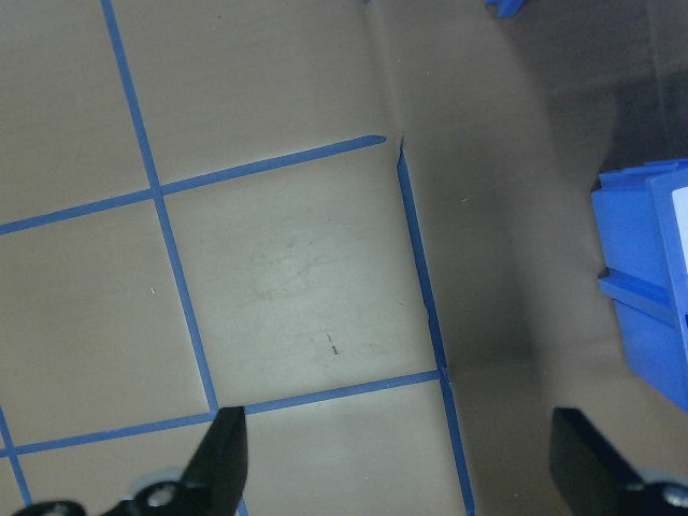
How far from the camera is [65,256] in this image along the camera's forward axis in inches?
20.27

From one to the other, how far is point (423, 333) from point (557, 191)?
0.185 metres

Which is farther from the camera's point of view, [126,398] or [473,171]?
[126,398]

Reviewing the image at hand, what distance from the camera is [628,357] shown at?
47.5 cm

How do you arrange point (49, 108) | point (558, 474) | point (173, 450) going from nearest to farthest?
1. point (558, 474)
2. point (49, 108)
3. point (173, 450)

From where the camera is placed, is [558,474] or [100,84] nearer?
[558,474]

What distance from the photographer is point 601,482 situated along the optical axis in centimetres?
11.0

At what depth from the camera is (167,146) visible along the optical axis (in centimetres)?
49.0

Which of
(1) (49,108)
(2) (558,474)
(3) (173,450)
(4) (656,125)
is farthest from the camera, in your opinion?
(3) (173,450)

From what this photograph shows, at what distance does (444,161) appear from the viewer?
1.541 ft

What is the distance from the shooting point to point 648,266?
38.4 cm

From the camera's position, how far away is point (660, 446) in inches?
19.29

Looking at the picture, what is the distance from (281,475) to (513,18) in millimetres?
505

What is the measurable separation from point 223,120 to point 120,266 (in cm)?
18.3

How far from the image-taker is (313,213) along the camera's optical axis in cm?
48.7

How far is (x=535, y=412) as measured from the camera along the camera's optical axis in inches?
19.53

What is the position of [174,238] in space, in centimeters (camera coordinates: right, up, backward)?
(-17.6, 2.1, -50.2)

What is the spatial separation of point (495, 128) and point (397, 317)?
0.664ft

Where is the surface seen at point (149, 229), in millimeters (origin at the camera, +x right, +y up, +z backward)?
(-201, 29, -503)

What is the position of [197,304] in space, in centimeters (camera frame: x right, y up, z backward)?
(-15.5, -4.7, -51.0)

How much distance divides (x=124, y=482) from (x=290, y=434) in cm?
19.8

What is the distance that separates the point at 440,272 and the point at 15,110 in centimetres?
45.4
